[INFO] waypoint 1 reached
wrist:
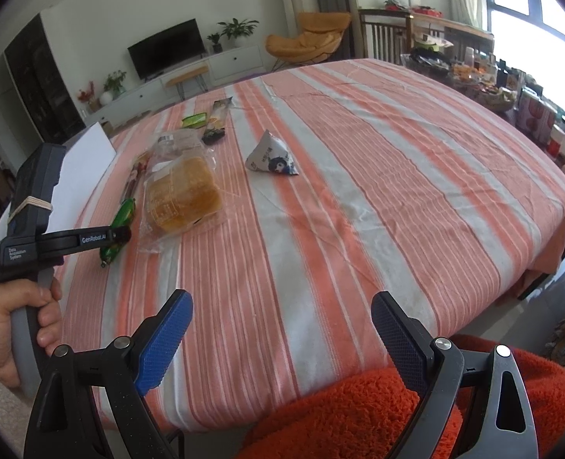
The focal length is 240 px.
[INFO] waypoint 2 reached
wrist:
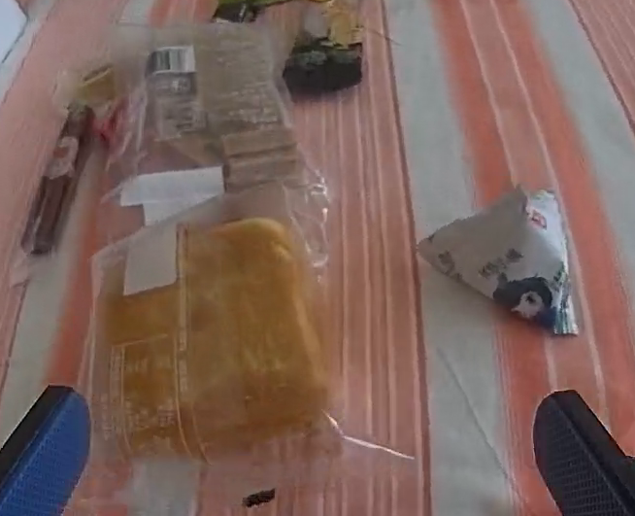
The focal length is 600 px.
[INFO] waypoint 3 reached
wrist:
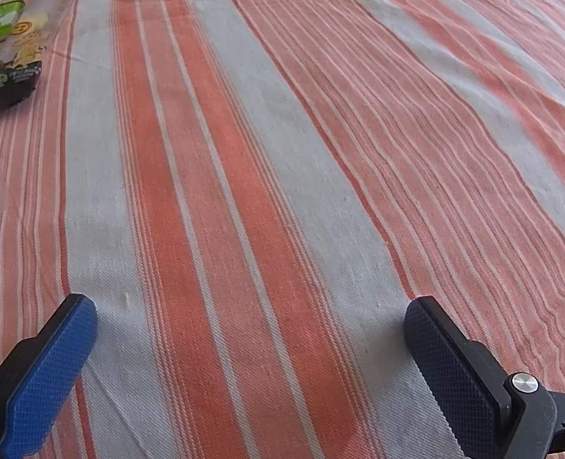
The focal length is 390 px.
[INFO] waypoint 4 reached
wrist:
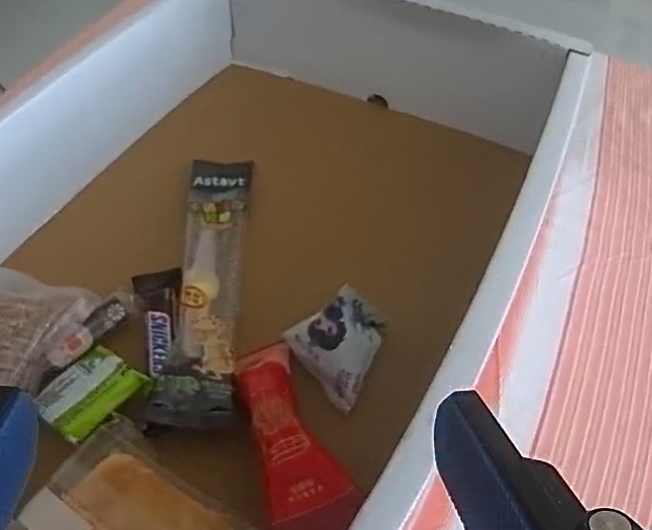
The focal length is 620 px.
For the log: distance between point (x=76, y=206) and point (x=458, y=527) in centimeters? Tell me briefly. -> Around 32.6 centimetres.
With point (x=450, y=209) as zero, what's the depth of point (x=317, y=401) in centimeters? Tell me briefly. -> Close to -9.2 centimetres.
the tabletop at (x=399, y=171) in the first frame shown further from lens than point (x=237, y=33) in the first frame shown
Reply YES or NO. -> NO
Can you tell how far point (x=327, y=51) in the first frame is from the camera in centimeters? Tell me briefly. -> About 159.0 centimetres.
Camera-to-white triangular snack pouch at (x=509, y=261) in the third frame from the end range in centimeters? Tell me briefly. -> Depth: 19.8 centimetres.
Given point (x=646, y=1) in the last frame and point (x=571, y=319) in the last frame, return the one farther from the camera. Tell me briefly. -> Point (x=646, y=1) in the last frame is further.
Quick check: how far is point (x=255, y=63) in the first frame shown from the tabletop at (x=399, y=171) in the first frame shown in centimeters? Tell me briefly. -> Straight line: 286.9 centimetres.
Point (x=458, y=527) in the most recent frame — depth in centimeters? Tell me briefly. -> I'd say 28.9 centimetres.
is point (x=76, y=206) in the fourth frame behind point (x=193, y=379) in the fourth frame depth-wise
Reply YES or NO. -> YES
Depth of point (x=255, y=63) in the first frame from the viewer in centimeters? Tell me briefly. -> 234.5 centimetres.
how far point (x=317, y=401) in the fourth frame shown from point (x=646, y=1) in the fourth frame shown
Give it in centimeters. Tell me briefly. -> The distance is about 211.2 centimetres.
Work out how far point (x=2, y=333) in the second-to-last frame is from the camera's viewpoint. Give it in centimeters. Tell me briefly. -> Close to 10.6 centimetres.
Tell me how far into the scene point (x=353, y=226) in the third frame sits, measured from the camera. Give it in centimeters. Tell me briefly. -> Maybe 14.0 centimetres.
